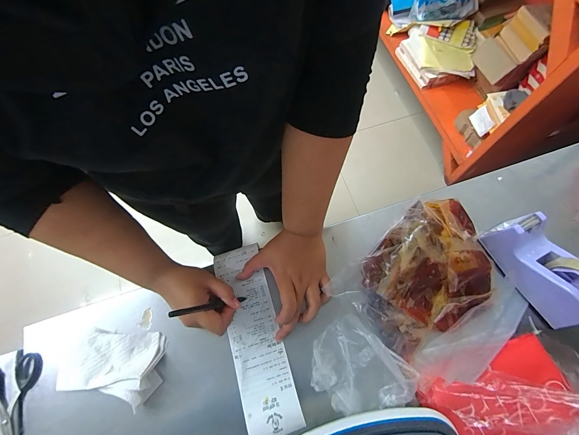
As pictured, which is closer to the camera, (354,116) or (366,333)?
(354,116)

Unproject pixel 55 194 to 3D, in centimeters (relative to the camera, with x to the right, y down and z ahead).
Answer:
(-29.1, -2.9, 34.4)

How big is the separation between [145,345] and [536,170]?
743 mm

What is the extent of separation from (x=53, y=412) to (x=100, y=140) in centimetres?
42.1

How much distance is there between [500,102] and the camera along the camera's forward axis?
1.096m

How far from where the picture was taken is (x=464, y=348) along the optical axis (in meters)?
0.382

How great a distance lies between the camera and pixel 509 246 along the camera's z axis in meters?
0.417

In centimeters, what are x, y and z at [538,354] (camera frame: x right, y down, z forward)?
(34.8, 19.1, 38.6)

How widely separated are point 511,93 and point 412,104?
55.3cm

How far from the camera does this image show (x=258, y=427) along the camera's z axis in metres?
0.382

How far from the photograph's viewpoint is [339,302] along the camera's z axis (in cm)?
45.2

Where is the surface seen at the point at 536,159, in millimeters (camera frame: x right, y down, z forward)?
(457, -108, 511)

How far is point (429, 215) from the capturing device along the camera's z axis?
0.434 meters

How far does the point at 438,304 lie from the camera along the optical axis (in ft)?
1.331

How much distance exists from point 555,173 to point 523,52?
2.990ft

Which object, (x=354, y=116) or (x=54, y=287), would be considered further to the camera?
(x=54, y=287)

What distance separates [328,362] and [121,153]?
0.377m

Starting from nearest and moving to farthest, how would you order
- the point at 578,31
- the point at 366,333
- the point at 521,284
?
the point at 366,333 → the point at 521,284 → the point at 578,31

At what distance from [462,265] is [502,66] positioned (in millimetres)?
1198

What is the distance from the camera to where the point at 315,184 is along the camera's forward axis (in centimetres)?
37.0

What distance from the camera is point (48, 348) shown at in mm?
425

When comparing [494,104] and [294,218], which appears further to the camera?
[494,104]

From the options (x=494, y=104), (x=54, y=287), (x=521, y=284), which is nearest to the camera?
(x=521, y=284)
